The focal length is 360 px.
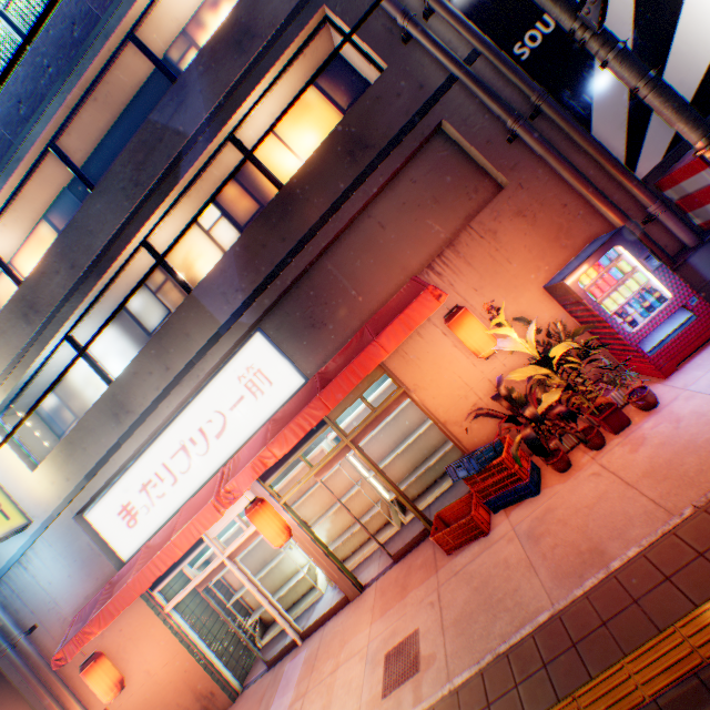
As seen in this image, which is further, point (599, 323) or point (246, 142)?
point (246, 142)

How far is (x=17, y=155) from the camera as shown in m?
7.55

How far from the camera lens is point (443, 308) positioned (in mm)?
6449

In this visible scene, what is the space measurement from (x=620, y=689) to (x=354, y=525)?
6.50m

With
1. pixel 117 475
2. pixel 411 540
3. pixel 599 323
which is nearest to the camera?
pixel 599 323

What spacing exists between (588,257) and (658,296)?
1.21 m

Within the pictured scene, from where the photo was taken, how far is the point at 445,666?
13.8 ft

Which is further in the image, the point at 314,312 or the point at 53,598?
the point at 53,598

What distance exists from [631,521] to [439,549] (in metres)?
3.28

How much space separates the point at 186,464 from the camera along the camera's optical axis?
7715mm

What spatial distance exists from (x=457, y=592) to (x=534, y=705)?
1913 millimetres

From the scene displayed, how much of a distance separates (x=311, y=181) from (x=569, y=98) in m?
4.47

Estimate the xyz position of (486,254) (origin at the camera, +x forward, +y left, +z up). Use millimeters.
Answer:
(6273, -2323, 1774)

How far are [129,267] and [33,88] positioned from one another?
4.08 meters

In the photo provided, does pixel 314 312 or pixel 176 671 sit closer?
pixel 314 312

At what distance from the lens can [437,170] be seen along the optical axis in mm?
6562

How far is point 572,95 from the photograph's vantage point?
18.8 feet

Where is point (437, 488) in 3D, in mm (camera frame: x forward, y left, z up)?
(8070, -1879, -3039)

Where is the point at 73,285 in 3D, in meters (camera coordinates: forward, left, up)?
(7.57, 6.00, 1.48)

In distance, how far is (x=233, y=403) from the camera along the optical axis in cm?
745

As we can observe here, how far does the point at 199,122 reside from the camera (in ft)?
22.6

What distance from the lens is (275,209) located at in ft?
22.3

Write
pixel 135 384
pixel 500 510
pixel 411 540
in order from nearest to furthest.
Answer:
pixel 500 510 → pixel 411 540 → pixel 135 384
